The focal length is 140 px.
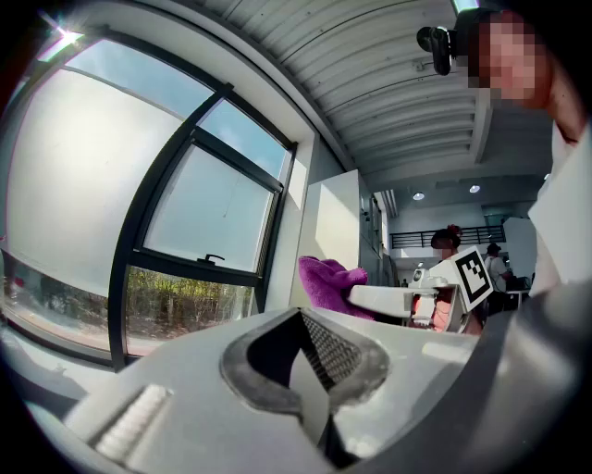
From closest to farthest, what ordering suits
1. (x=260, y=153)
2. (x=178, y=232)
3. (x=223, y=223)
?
1. (x=178, y=232)
2. (x=223, y=223)
3. (x=260, y=153)

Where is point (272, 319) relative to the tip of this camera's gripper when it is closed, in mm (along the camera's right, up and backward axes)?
(-25, 0, 24)

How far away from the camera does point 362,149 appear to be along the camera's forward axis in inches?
82.70

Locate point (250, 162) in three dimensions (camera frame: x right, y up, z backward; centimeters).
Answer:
(-43.8, 73.3, -117.1)

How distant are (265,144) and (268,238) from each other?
1.13 meters

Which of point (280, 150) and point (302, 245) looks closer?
point (302, 245)

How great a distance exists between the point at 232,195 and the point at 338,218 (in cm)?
87.6

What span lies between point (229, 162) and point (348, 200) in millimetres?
1019

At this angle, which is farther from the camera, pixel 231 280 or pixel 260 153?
pixel 260 153

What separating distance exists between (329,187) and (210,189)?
950 millimetres

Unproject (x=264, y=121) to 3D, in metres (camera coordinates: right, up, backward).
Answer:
(-0.409, 1.477, -1.400)

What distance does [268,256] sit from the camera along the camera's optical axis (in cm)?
124.2

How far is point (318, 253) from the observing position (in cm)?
95.2

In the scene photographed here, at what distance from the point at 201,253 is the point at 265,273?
0.56m

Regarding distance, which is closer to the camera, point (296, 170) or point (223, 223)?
point (223, 223)

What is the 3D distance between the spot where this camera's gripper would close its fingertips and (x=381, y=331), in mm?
61

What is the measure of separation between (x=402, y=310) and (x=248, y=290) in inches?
50.47

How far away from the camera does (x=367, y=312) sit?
0.14 metres

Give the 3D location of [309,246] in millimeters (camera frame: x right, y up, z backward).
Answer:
(91, -45, -1024)

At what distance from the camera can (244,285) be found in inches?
42.44

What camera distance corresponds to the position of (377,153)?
2.08m

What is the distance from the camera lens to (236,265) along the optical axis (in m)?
1.08

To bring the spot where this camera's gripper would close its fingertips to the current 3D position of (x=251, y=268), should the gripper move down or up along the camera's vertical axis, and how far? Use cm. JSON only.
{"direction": "down", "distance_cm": 19.7}

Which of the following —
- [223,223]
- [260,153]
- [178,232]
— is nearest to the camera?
[178,232]

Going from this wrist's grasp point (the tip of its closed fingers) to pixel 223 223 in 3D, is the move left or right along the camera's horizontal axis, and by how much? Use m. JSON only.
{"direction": "left", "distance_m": 0.589}

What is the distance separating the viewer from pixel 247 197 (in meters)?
1.21

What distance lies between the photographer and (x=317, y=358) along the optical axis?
81 millimetres
